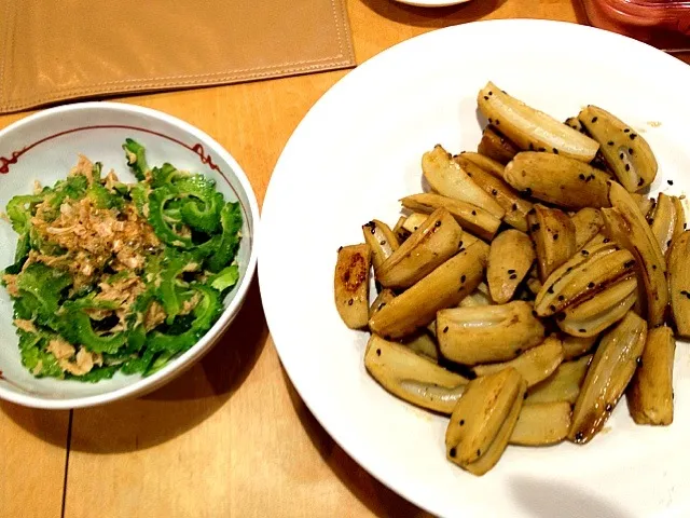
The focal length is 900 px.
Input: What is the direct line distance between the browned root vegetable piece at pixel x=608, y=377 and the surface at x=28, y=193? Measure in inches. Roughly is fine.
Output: That's roughly 13 inches.
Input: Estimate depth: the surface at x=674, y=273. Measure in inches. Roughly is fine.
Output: About 17 inches.
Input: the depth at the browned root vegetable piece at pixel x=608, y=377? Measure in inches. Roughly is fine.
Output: I'd estimate 16 inches.
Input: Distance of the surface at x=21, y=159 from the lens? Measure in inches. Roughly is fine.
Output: Looks like 20 inches.
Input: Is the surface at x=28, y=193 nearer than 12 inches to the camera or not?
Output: No
